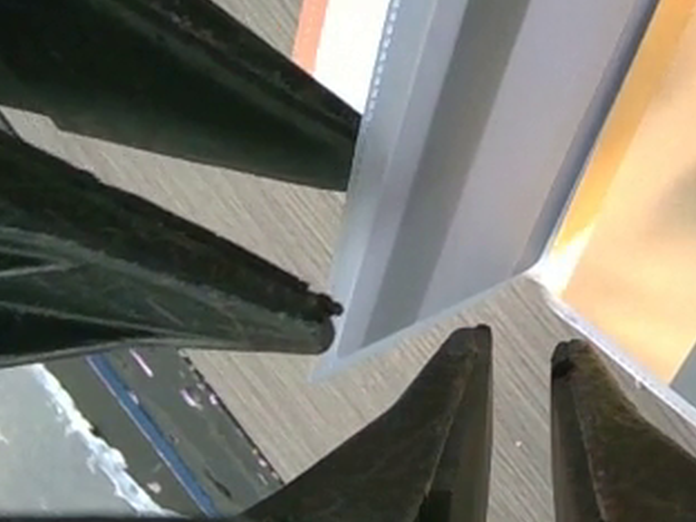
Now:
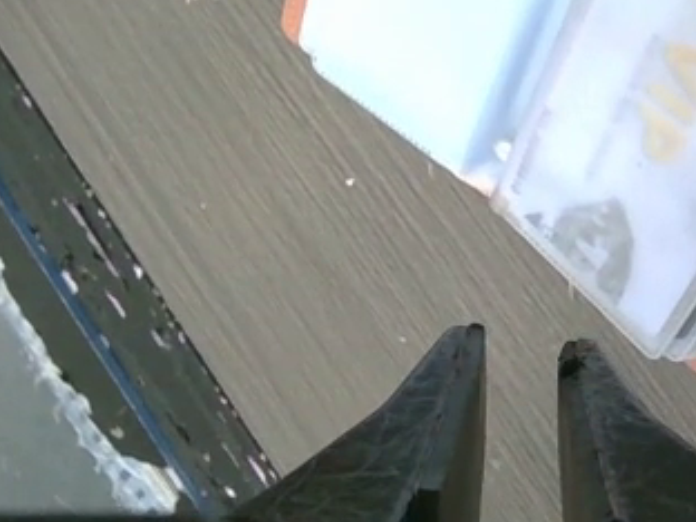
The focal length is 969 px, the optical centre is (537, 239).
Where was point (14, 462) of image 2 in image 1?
[52, 505]
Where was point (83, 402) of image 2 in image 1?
[117, 456]
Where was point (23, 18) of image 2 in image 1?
hidden
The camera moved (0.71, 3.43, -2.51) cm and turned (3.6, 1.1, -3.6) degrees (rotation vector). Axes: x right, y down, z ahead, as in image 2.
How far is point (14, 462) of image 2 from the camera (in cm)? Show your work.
Match in image 1: (52, 505)
Lens distortion: small
With the camera's turn undone = (52, 505) rotated by (-3.6, -1.1, 3.6) degrees = (1, 542)
Disparity in y = 542 − 462 = 80 px
Pixels from centre = 542 − 239 = 303 px
Depth = (focal length × move down − pixels from centre × move ahead) / disparity = (969 × 3.43 − 303 × (-2.51)) / 80 = (3323.67 − (-760.53)) / 80 = 4084.2 / 80 = 51.1 cm
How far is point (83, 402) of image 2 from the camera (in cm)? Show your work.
Match in image 1: (117, 456)
Lens distortion: small
With the camera's turn undone = (117, 456) rotated by (-3.6, -1.1, 3.6) degrees = (73, 495)
Disparity in y = 495 − 402 = 93 px
Pixels from centre = 495 − 239 = 256 px
Depth = (focal length × move down − pixels from centre × move ahead) / disparity = (969 × 3.43 − 256 × (-2.51)) / 93 = (3323.67 − (-642.56)) / 93 = 3966.23 / 93 = 42.6 cm
